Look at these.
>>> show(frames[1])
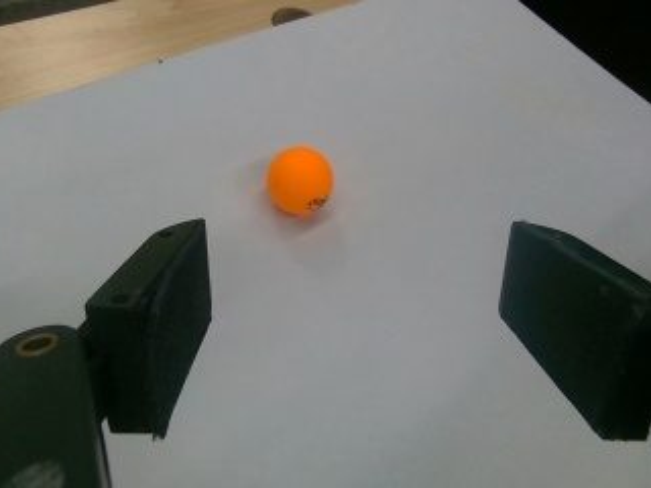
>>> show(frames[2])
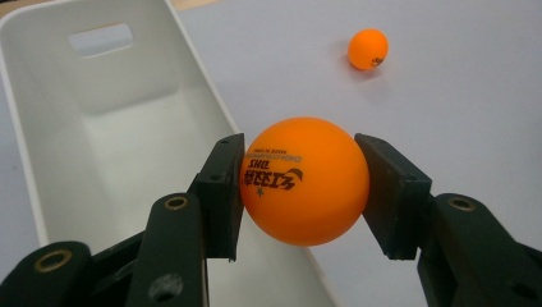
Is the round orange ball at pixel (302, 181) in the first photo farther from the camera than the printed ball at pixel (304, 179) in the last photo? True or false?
true

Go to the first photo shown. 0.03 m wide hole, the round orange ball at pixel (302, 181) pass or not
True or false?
false

